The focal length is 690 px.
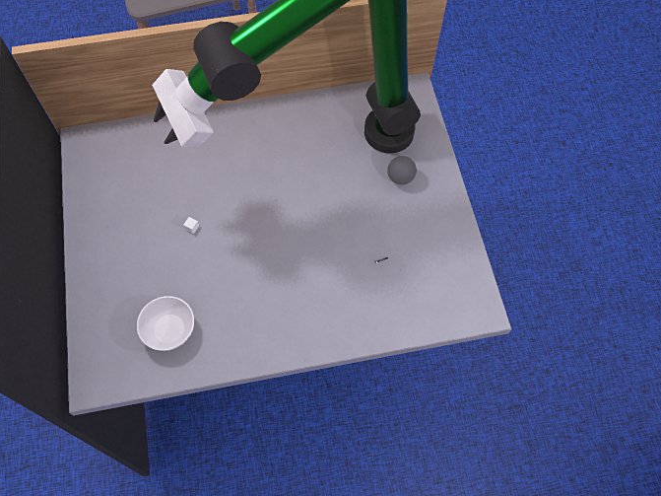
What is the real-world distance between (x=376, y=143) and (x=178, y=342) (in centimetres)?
63.9

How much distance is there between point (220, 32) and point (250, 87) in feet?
0.344

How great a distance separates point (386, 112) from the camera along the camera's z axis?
1521mm

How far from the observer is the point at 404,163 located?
154.9 cm

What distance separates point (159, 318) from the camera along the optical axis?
4.756 ft

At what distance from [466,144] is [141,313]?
1.573 m

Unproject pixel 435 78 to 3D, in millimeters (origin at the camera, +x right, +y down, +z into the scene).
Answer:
(417, -671, 2731)

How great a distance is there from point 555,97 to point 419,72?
1165mm

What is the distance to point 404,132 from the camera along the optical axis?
162.4 cm

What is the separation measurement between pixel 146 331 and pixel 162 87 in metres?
0.498

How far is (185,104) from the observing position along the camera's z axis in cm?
124.1

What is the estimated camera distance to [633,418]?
7.063ft

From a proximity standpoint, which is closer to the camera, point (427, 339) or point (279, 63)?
point (427, 339)

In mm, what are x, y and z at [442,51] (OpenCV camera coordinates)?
(454, -793, 2790)

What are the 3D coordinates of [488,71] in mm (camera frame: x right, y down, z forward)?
(628, -702, 2748)

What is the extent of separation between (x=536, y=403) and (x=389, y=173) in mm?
1031

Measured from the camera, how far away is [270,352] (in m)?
1.424

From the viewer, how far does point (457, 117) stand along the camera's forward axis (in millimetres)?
2648

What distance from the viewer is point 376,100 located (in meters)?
1.542
